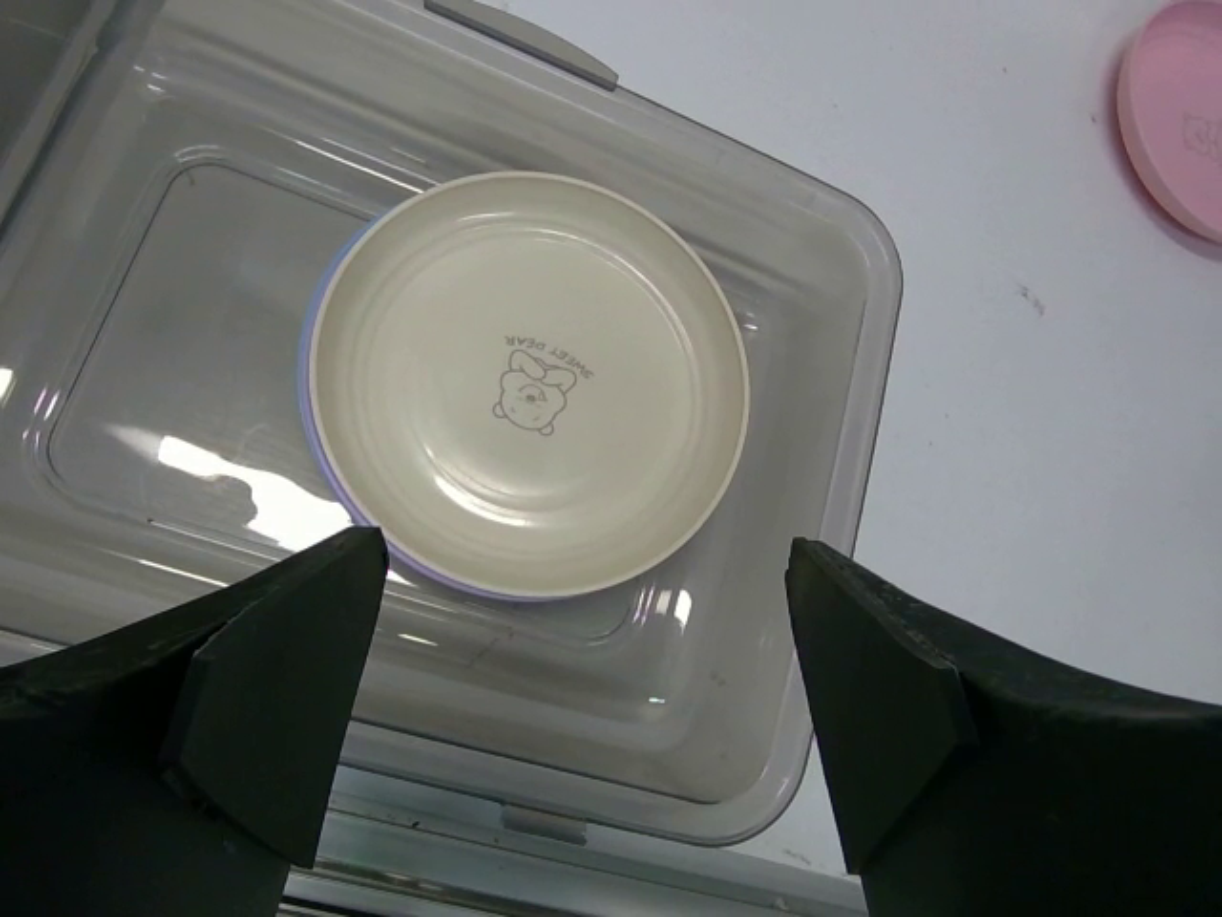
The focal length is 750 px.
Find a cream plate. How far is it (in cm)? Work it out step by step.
Location: (524, 362)
Edges: (363, 236), (690, 535)
Span in pixels = √((690 - 363)² + (535 - 236)²) = 443 px
Physical span ≈ 18.9 cm
Distance = focal length · physical span / span in pixels = 750 · 18.9 / 443 = 32.0 cm
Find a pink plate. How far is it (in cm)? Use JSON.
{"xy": [1173, 62], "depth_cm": 56.9}
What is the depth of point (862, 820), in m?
0.10
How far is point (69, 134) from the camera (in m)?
0.36
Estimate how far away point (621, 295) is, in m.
0.35
